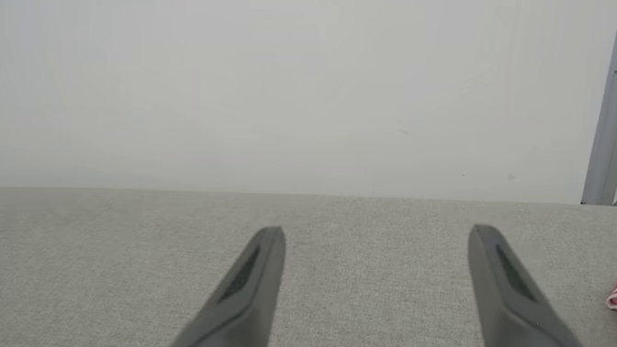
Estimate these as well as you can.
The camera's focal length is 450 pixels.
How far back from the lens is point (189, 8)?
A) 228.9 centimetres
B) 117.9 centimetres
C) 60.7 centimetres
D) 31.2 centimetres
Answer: C
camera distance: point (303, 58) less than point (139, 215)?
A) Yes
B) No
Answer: B
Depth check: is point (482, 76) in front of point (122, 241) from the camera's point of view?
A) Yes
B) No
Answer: B
